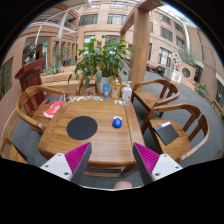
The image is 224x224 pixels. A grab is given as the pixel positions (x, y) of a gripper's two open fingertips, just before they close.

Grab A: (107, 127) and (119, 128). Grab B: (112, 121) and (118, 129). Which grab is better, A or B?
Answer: B

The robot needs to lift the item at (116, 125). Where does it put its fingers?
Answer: [[111, 122], [123, 124]]

